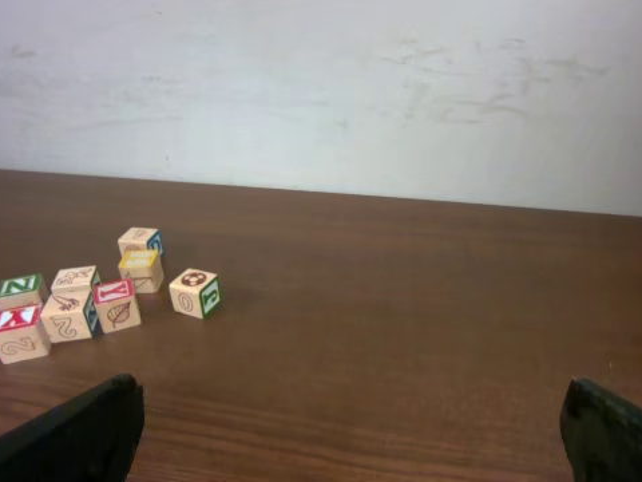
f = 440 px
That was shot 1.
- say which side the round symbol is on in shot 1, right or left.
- left
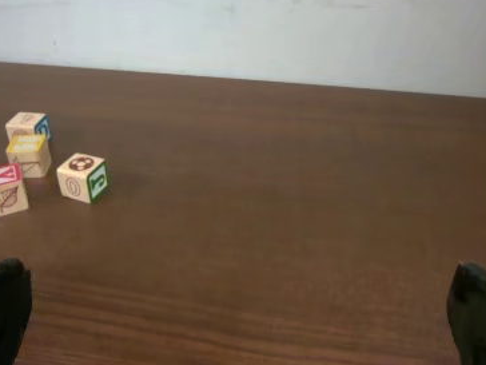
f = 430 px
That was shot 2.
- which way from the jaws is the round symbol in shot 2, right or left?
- left
